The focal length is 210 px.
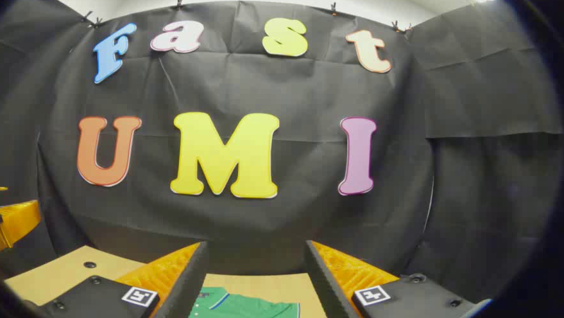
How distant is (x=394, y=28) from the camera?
0.86 metres

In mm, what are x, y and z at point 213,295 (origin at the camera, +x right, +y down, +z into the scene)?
(-183, 465, 459)

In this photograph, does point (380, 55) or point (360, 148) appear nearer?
point (360, 148)

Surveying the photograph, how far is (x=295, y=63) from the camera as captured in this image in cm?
73.4

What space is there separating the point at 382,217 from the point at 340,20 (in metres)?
1.08

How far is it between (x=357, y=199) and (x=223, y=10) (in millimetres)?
1093

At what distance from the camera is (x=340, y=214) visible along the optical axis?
69.7cm

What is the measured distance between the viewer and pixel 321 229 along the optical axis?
26.96 inches

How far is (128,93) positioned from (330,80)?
0.79 m

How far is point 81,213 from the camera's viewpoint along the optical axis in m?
0.48

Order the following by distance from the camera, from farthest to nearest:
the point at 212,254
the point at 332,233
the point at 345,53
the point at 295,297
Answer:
1. the point at 345,53
2. the point at 332,233
3. the point at 212,254
4. the point at 295,297

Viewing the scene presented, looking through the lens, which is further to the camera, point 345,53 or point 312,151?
point 345,53

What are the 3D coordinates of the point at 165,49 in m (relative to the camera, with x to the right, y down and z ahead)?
(-0.450, -0.504, 0.620)

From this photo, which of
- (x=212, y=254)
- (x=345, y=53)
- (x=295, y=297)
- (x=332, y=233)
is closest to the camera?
(x=295, y=297)

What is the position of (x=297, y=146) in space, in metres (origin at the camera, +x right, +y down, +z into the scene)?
(0.052, -0.046, 0.689)

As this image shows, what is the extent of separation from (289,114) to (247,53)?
1.121ft

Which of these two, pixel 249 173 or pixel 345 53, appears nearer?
pixel 249 173

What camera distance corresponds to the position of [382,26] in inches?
33.66

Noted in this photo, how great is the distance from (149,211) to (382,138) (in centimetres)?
90.4

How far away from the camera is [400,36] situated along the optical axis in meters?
0.86

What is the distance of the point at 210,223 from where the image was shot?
60.6cm

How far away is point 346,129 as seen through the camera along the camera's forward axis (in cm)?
71.9

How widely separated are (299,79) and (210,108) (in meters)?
0.35
